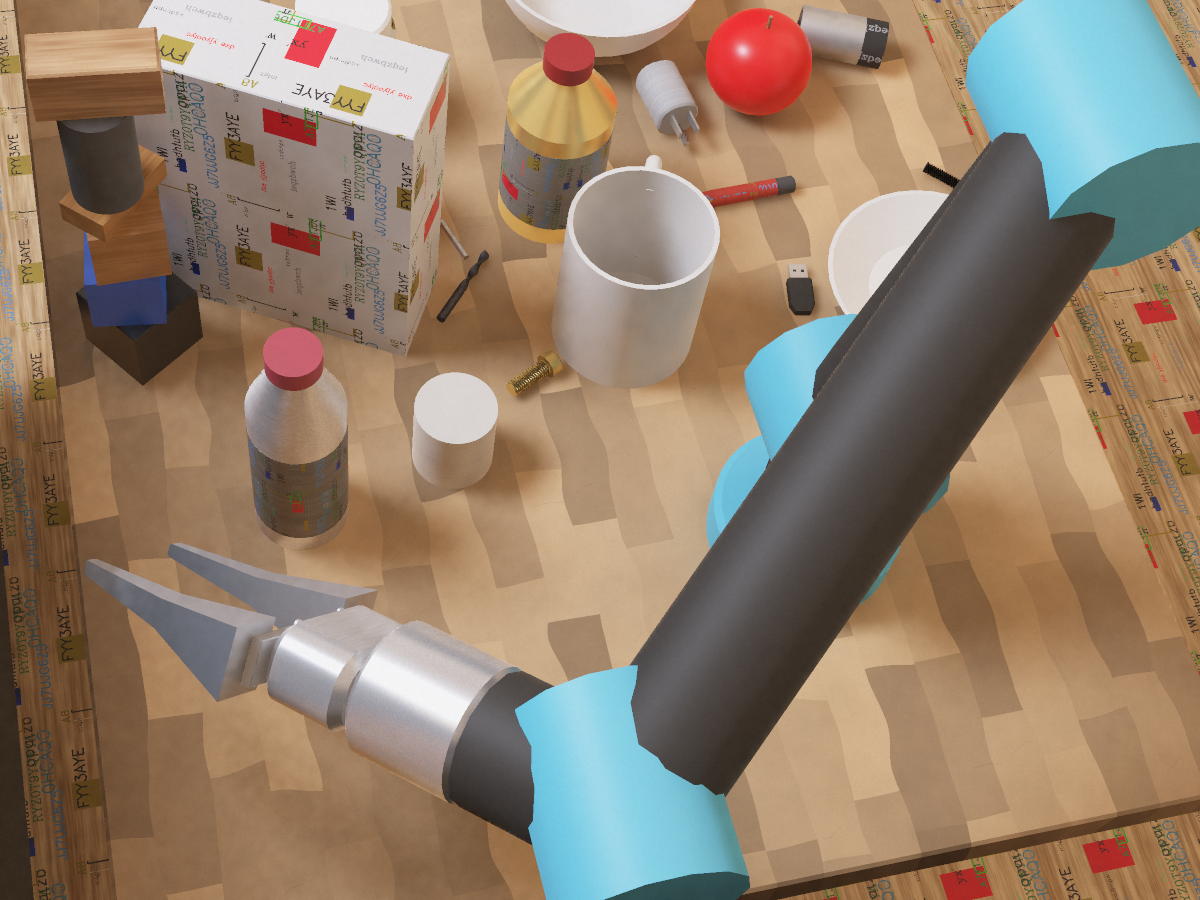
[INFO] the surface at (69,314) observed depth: 1.116 m
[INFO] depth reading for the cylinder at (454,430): 1.043 m
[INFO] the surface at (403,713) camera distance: 0.801 m
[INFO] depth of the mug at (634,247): 1.151 m
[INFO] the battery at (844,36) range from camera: 1.266 m
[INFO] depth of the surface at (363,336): 1.120 m
